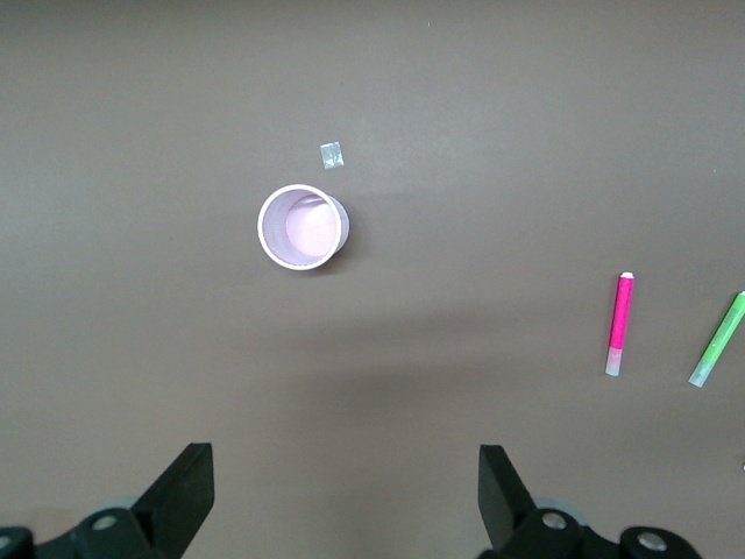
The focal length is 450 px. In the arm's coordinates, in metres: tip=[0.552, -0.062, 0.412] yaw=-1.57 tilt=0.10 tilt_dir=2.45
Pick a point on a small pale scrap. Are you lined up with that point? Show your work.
Small pale scrap: at (330, 150)
Spot straight below the gripper: (388, 281)
Error right in the image ≈ -0.069 m
Error up in the image ≈ 0.161 m
Image right, in the arm's axes = (cos(yaw), sin(yaw)) = (cos(-1.57), sin(-1.57)) = (0.001, -1.000)
Image up, in the arm's axes = (-sin(yaw), cos(yaw)) = (1.000, 0.001)
Move = error right × image right + error up × image up = -0.069 × (0.001, -1.000) + 0.161 × (1.000, 0.001) = (0.161, 0.069) m
Target = tip + move = (0.552, -0.062) + (0.161, 0.069) = (0.713, 0.007) m
Length of the move = √(0.161² + 0.069²) = 0.175 m
Lined up (within 0.02 m)? 0.175 ≥ 0.02, so no
